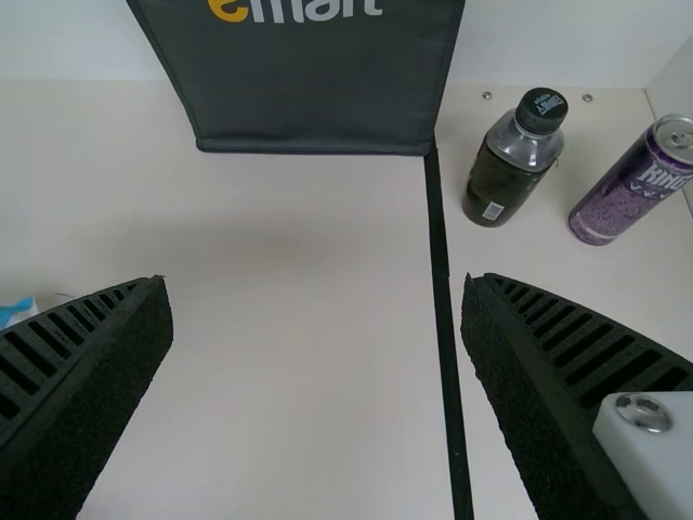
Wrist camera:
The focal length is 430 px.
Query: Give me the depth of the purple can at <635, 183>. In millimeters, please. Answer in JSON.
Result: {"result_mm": 394}
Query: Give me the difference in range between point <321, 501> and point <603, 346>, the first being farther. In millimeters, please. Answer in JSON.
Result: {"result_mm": 299}
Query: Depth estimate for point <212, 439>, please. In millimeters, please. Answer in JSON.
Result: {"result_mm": 398}
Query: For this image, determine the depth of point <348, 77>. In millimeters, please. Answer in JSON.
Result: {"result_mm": 445}
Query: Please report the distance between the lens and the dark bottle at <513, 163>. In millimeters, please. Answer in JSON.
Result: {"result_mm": 394}
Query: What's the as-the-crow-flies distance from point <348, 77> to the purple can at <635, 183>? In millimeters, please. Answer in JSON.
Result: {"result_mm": 298}
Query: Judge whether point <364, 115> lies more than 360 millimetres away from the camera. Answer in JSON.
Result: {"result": true}
